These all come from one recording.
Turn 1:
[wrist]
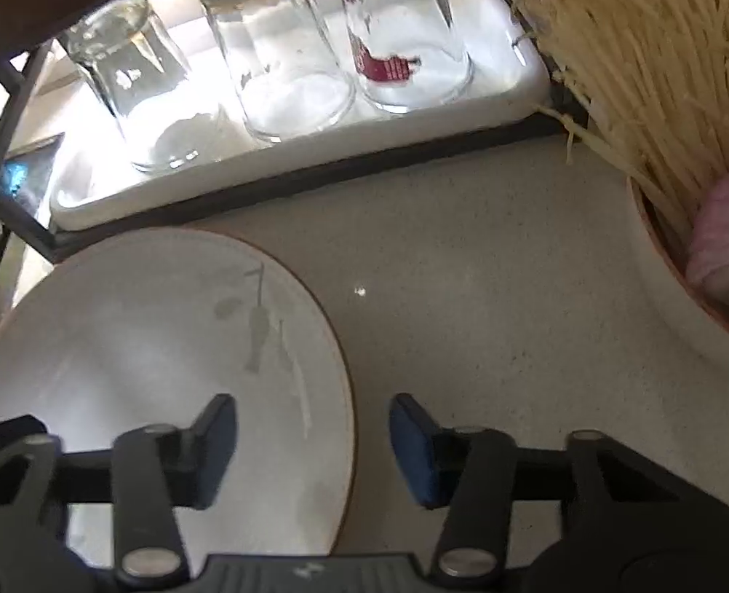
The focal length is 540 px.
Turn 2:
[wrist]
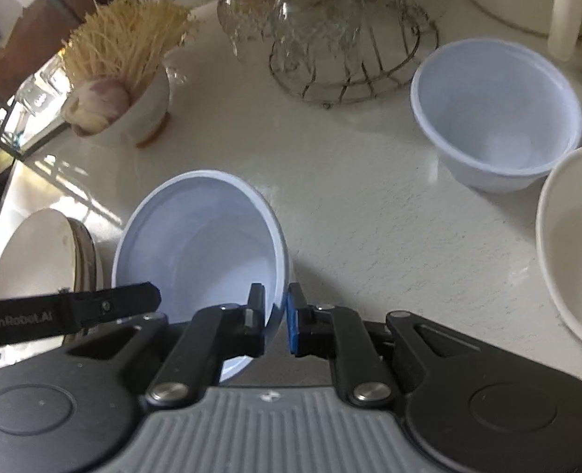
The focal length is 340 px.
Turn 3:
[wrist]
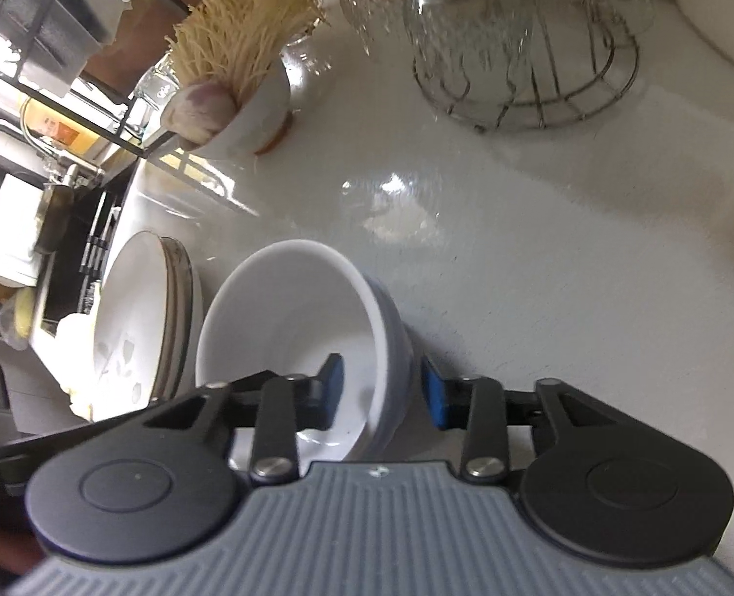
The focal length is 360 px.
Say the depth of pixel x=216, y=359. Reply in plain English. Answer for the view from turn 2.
Around 2.9 inches.
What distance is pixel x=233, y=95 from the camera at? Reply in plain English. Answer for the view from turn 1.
Roughly 11.3 inches.
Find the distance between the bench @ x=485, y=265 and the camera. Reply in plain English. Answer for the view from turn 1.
8.7 inches.
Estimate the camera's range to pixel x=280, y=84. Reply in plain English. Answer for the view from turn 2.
Depth: 11.9 inches.
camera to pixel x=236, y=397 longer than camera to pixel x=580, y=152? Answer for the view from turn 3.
No
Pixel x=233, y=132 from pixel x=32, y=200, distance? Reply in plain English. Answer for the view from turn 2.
~13.5 inches
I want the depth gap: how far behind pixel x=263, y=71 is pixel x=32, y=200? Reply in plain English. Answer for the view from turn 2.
Looks like 3.1 inches.
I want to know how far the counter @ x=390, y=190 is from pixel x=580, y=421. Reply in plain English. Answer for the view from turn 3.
About 7.3 inches, straight-line.
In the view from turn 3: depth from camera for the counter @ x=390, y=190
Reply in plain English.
That's 8.8 inches.
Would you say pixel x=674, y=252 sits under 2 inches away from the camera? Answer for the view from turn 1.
No
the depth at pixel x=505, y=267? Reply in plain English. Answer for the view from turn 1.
Close to 8.6 inches.
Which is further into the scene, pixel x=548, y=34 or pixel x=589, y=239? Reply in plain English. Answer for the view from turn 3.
Pixel x=548, y=34 is further away.
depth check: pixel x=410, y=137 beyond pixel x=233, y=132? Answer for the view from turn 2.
No
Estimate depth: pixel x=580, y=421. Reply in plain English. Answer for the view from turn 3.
Somewhere near 2.8 inches.
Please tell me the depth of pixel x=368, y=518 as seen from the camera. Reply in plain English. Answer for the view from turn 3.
The depth is 1.8 inches.
